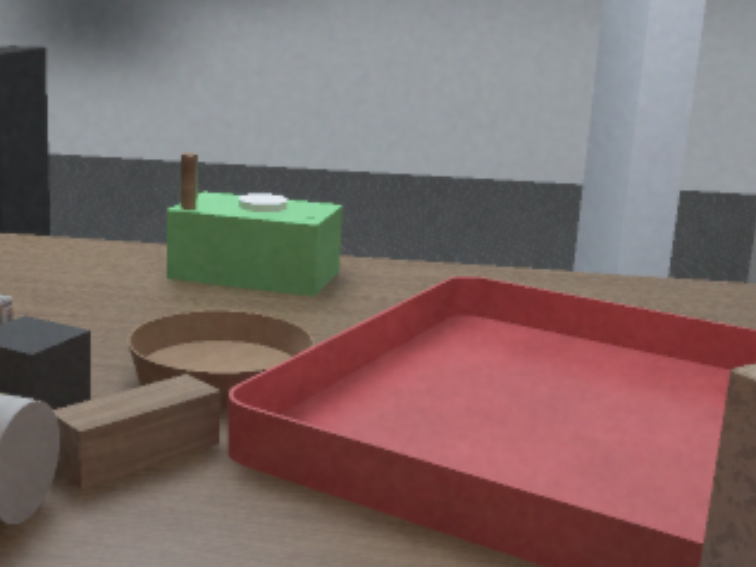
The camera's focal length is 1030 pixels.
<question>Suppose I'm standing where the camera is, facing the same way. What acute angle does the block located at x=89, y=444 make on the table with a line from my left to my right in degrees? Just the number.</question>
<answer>47</answer>
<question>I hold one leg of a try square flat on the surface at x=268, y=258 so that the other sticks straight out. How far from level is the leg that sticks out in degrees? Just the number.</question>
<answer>0</answer>
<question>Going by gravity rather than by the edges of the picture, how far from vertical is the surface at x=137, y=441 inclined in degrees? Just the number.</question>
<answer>0</answer>
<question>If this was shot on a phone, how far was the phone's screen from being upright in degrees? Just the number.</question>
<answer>16</answer>
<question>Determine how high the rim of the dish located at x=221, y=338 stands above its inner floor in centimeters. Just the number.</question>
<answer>1.8</answer>
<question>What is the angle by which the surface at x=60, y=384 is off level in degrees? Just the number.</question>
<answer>90</answer>
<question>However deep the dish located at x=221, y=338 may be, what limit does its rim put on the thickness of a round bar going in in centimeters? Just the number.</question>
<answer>10.4</answer>
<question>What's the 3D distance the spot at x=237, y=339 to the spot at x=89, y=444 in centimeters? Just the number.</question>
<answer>19.5</answer>
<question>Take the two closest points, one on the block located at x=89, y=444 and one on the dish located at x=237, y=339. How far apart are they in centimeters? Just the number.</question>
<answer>1.8</answer>
